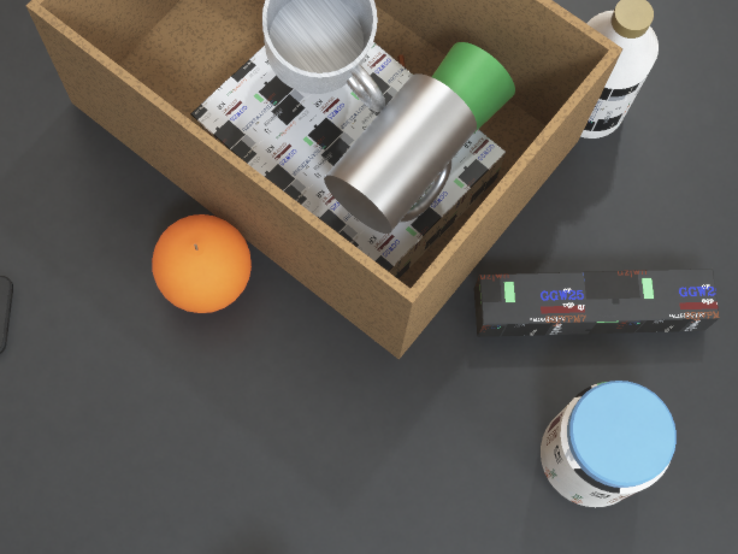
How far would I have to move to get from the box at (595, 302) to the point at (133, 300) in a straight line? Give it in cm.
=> 39.1
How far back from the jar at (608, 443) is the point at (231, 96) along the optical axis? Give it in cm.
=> 13.0
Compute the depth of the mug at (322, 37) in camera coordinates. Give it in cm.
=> 95.1
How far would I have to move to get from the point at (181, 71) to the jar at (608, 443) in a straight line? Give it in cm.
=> 50.8
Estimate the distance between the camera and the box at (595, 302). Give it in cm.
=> 96.9
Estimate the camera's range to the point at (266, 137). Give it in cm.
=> 98.0
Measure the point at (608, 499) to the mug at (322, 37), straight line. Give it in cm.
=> 43.0
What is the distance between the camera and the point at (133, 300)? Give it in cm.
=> 99.9
